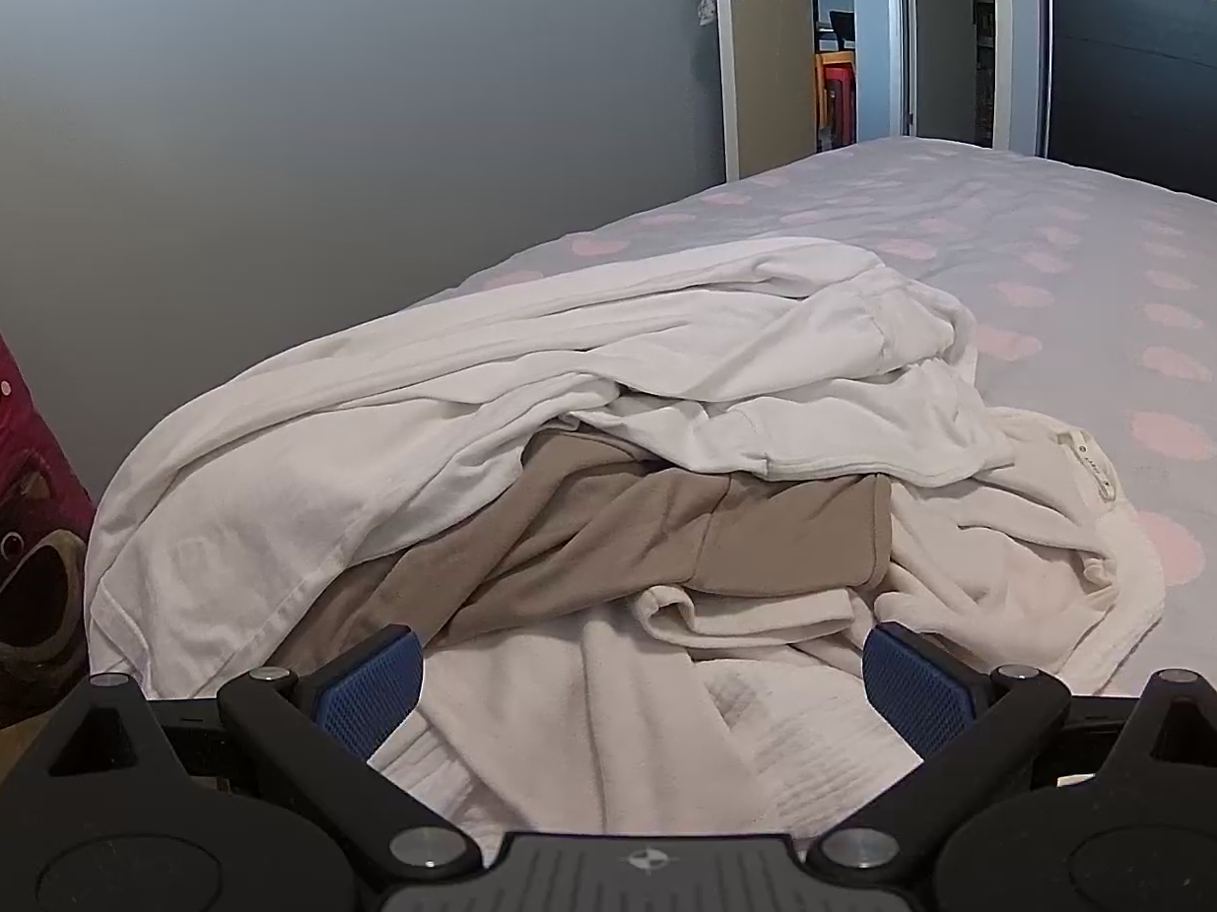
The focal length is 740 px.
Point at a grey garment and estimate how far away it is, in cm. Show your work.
Position in the image: (595, 522)
Edges: (379, 558), (889, 483)
Apparent size = sqrt((889 - 379)**2 + (558 - 483)**2) = 515 px
Physical size ~ 22.9 cm
Distance from the camera = focal length * physical size / apparent size = 740 * 22.9 / 515 = 32.9 cm
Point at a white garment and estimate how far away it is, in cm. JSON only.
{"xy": [766, 358], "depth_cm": 37.1}
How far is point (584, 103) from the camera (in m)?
1.755
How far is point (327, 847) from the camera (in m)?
0.057
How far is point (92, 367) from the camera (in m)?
1.128
